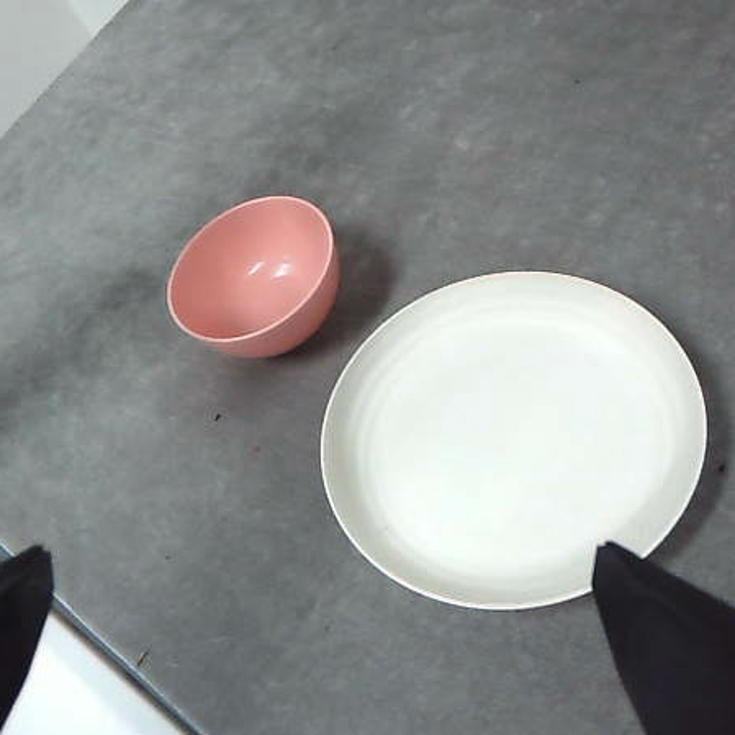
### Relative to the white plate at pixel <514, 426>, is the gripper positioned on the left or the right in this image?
left

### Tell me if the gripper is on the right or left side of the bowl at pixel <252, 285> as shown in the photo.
right

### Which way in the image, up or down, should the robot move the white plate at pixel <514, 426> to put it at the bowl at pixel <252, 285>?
up

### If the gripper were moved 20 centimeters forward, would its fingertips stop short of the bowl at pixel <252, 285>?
yes

